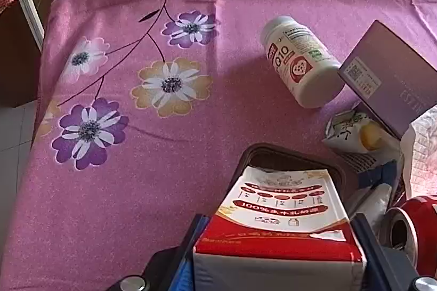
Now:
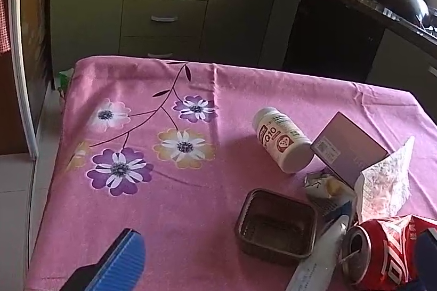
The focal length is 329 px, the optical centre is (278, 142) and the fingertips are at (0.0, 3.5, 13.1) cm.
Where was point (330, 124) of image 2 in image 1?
[365, 39]
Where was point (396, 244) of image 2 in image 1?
out of view
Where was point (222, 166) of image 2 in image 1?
[219, 107]
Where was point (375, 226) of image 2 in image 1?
[426, 211]
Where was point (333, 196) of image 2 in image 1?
[371, 151]
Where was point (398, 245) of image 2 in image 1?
out of view
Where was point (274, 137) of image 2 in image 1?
[287, 61]
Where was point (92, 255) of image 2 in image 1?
[55, 254]
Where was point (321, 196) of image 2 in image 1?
[353, 150]
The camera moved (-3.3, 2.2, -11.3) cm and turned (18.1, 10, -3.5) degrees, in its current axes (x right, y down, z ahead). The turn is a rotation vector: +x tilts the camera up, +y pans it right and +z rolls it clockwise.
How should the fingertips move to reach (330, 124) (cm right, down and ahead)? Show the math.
Match in image 1: (365, 39)
Lens distortion: too large to triangulate
Depth ≈ 36.0 cm
Right of the camera = (x - centre x) * depth / focal length = (330 - 278) * 36.0 / 329 = 5.7 cm
Down from the camera = (y - centre y) * depth / focal length = (124 - 142) * 36.0 / 329 = -2.0 cm
Offset = (right, down, depth) - fingertips = (5.7, -2.0, 36.0) - (0.0, 3.5, 13.1) = (5.7, -5.5, 22.9) cm
Is that point where the fingertips would close? no
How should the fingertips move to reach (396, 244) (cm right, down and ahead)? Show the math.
Match in image 1: out of view, so can't triangulate
Depth ≈ 25.7 cm
Right of the camera ≈ 10.0 cm
Down from the camera ≈ 8.7 cm
Offset = (right, down, depth) - fingertips = (10.0, 8.7, 25.7) - (0.0, 3.5, 13.1) = (10.0, 5.2, 12.6) cm
Is that point where the fingertips would close? no
